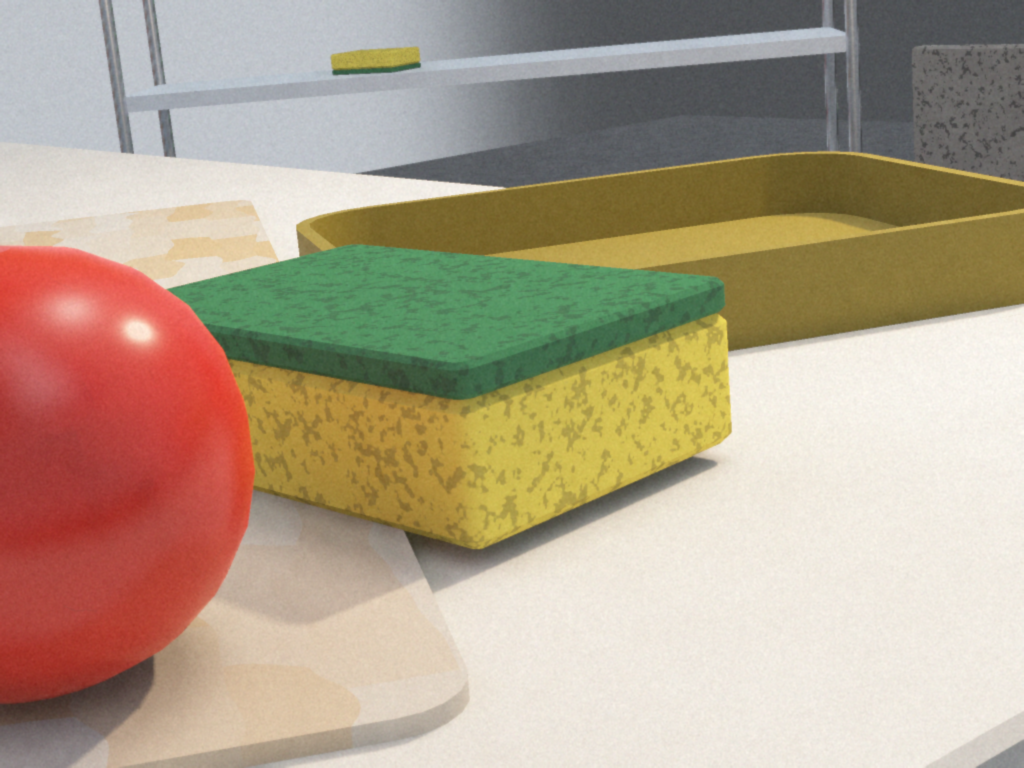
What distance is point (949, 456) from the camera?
0.290 m

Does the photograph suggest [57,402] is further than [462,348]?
No

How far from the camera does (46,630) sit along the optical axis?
19.3 centimetres

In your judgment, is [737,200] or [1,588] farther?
[737,200]

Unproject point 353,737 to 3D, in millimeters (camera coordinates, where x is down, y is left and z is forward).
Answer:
(44, 20, 201)

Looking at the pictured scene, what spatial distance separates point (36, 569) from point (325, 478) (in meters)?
0.091

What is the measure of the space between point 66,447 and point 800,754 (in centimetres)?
9.3

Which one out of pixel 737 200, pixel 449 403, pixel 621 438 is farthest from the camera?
pixel 737 200

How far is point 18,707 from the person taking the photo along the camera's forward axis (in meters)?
0.214

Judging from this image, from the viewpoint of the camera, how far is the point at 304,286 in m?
0.318

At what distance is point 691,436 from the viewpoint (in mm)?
289

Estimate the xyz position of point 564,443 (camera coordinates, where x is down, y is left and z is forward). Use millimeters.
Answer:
(10, -9, 265)

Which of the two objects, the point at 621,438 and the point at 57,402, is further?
the point at 621,438

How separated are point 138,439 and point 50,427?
0.035 ft

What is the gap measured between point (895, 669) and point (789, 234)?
30.1 centimetres

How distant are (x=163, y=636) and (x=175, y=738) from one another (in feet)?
0.046

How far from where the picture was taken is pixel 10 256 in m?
0.206

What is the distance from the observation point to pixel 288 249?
1.869 feet

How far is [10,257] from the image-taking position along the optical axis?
0.676 feet

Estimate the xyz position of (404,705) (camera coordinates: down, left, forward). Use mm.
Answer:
(41, 14, 205)

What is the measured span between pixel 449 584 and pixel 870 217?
0.298 m

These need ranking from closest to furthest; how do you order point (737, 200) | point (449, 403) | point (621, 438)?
1. point (449, 403)
2. point (621, 438)
3. point (737, 200)

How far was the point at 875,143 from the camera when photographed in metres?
5.297
